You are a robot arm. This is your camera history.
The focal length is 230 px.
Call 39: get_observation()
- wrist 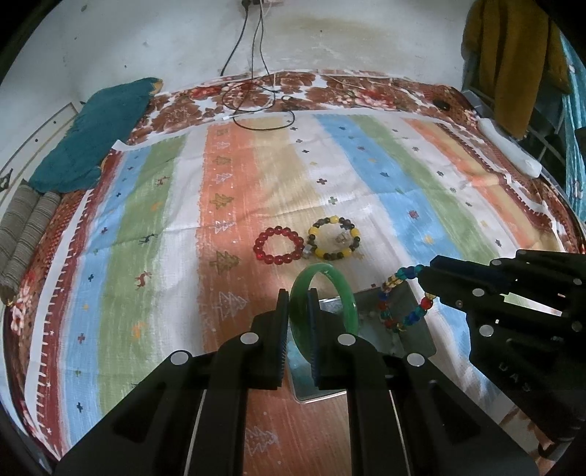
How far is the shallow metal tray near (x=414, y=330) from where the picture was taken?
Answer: ~22.2 centimetres
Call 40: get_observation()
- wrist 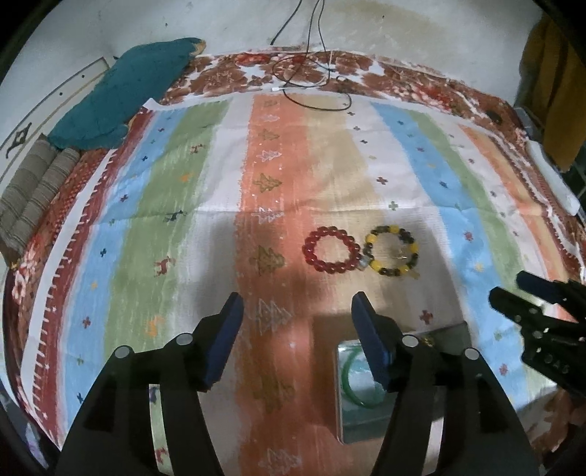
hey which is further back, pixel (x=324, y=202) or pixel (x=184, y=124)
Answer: pixel (x=184, y=124)
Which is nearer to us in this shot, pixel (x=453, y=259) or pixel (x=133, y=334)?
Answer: pixel (x=133, y=334)
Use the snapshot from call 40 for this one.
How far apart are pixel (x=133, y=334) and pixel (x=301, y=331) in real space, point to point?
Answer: ~20.3 centimetres
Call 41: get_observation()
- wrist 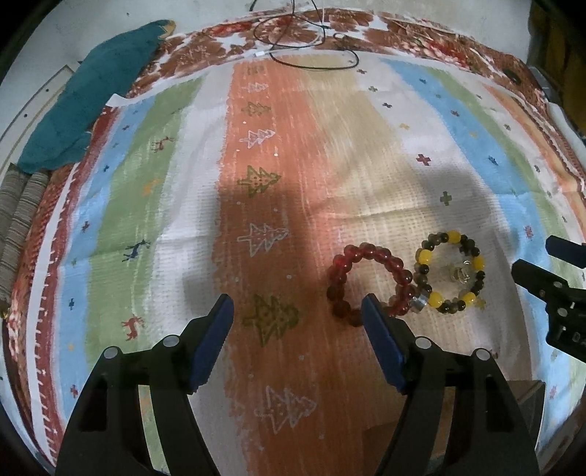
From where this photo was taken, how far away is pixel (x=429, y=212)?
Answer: ~19.2 centimetres
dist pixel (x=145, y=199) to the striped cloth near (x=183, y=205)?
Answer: ~6.5 centimetres
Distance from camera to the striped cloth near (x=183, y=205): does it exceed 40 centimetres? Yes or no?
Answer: no
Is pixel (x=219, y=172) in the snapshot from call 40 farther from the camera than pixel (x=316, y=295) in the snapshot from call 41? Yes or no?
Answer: yes
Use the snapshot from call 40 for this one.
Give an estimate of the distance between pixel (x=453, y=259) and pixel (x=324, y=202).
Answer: ~21.5 centimetres
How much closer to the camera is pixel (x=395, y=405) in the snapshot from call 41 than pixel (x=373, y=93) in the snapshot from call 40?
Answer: 43.6 centimetres
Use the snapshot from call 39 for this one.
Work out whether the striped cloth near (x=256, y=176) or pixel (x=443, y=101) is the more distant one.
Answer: pixel (x=443, y=101)
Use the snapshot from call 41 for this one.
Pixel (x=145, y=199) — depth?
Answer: ~21.7 centimetres
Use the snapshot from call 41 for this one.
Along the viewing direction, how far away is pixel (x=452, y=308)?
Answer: ~15.4 centimetres
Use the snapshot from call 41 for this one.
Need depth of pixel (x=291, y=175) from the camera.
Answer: ~21.6 centimetres
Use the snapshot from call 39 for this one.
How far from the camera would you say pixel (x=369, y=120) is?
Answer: ~62.6 centimetres
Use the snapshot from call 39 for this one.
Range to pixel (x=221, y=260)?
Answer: ~30.2 centimetres
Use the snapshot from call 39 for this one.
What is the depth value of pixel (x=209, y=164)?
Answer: ~44.6 centimetres
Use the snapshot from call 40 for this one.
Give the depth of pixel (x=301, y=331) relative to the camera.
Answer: ~22.2 centimetres
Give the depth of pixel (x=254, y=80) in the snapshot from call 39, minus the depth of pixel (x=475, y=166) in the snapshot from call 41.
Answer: 52.1 centimetres
